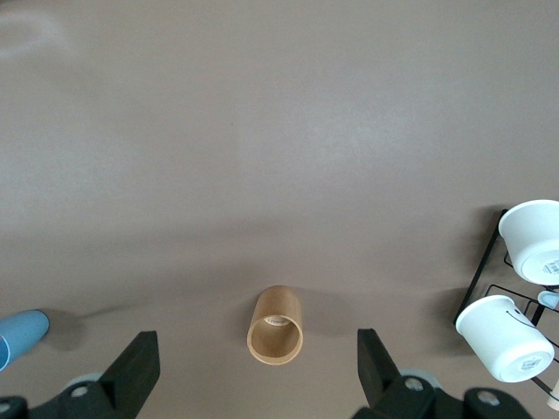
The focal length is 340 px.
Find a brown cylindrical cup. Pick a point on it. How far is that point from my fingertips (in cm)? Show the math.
Where the fingertips would meet: at (259, 333), depth ≈ 16.4 cm
Brown cylindrical cup: at (274, 338), depth ≈ 56.1 cm
Ahead = object depth − fingertip depth = 56.1 − 16.4 = 39.7 cm
Right of the fingertips ≈ -0.1 cm
Down from the fingertips ≈ 15.2 cm
Straight-line distance = √(ahead² + right² + down²) = √(39.7² + (-0.1)² + 15.2²) = 42.5 cm
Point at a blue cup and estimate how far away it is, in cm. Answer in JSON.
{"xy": [22, 329], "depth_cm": 57.1}
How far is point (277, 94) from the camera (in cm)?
57.2
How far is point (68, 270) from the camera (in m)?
0.629
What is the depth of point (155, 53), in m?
0.572
